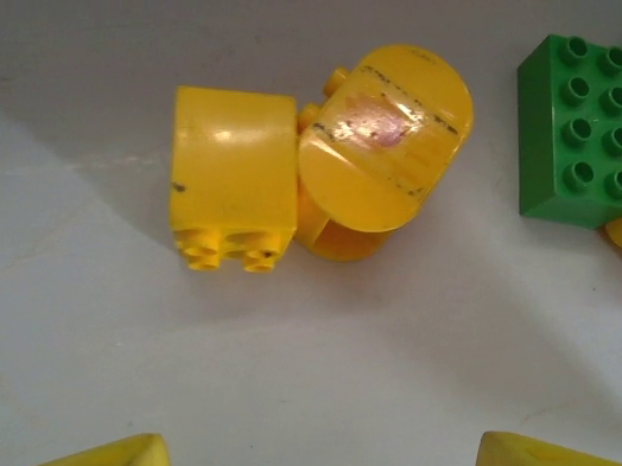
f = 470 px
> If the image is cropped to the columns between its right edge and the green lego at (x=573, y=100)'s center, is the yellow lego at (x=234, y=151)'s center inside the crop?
no
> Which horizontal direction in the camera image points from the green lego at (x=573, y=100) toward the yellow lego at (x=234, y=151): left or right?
left
